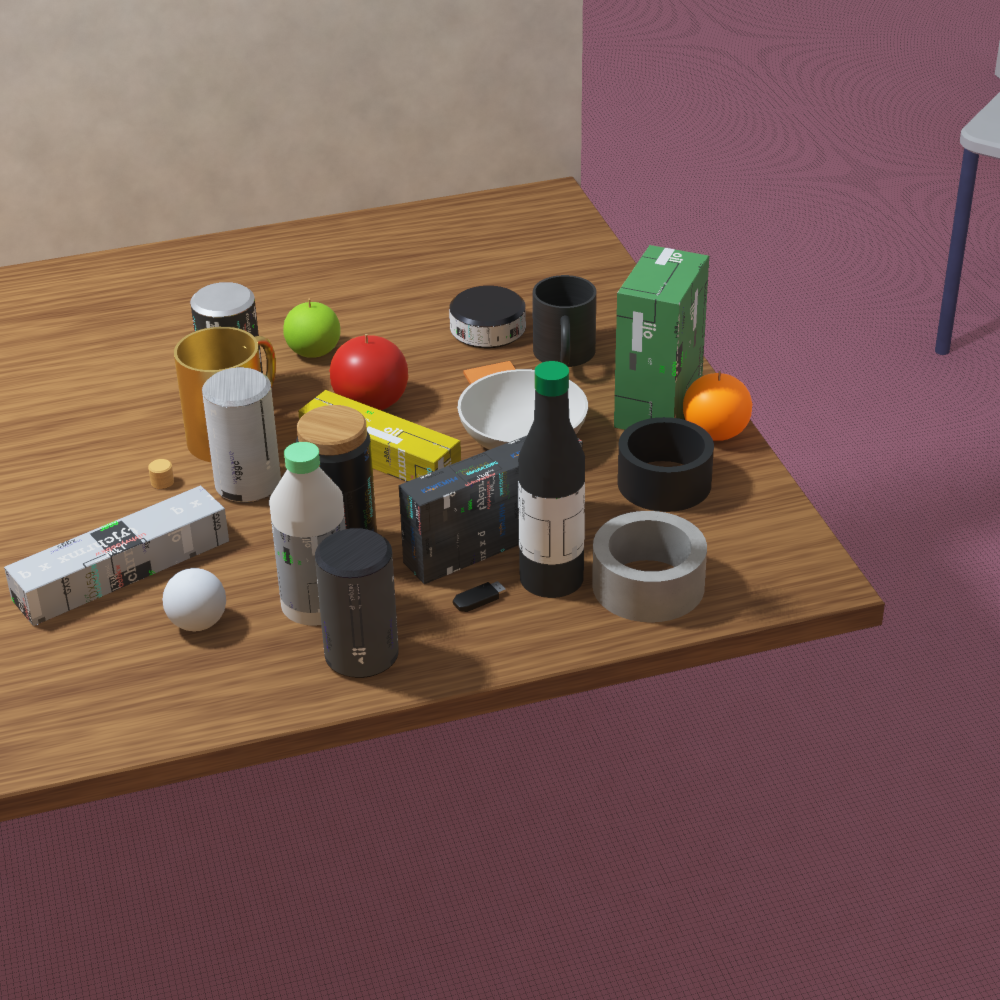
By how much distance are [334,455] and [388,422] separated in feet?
0.69

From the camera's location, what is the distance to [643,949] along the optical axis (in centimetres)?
248.5

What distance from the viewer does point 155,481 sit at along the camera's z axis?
1.88m

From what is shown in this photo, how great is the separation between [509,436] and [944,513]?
1.50 metres

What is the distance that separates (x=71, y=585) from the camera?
1.72 m

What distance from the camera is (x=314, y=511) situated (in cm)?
164.0

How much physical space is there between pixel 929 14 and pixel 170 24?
10.719 ft

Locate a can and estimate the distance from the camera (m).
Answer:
[357,602], 1.596 m

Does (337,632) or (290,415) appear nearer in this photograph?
(337,632)

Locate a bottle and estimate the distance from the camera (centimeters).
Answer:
(303, 529), 164.4 centimeters

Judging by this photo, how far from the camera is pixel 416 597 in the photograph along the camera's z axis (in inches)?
68.52

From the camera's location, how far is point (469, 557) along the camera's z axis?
176.9 centimetres

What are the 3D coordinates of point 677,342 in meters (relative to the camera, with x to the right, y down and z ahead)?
(0.176, -0.156, 1.863)

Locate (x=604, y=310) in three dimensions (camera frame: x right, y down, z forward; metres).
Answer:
(0.119, -0.216, 2.141)

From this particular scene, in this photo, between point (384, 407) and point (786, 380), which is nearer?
point (384, 407)

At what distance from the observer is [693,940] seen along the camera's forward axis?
2495mm

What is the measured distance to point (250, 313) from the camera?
76.29 inches

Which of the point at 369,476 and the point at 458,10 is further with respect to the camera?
the point at 458,10

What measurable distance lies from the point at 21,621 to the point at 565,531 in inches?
19.91
